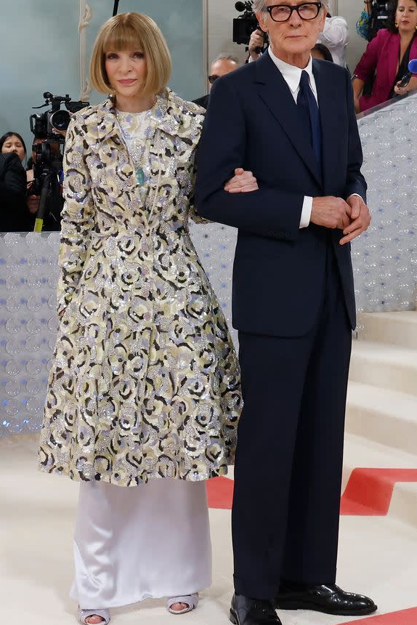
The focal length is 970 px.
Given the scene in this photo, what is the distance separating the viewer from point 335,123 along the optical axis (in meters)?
2.36

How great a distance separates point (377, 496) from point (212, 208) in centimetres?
150

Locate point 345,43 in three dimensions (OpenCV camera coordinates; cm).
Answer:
(84, -165, 592)

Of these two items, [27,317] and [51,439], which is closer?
[51,439]

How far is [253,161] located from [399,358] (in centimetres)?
223

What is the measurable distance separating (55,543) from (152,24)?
164 centimetres

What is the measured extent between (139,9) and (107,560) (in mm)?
5604

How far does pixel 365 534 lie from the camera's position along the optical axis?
10.2 ft

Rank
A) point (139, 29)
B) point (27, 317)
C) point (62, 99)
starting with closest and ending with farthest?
point (139, 29) < point (27, 317) < point (62, 99)

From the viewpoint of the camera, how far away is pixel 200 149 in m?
2.33

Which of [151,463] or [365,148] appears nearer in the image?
[151,463]

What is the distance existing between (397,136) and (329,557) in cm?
309

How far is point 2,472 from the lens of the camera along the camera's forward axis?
4.02 metres

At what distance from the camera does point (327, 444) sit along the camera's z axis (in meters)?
2.43

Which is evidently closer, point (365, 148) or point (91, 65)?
point (91, 65)

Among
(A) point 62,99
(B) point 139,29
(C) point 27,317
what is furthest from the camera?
(A) point 62,99

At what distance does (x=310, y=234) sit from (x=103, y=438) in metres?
0.70

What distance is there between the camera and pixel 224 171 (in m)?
2.28

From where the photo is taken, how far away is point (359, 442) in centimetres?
393

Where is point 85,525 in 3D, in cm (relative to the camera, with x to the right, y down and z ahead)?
(-31, 54, 246)

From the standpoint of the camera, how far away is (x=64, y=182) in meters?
2.49

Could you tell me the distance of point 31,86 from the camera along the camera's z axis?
7.03 metres

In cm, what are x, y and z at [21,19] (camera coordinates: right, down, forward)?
(-134, -210, 696)
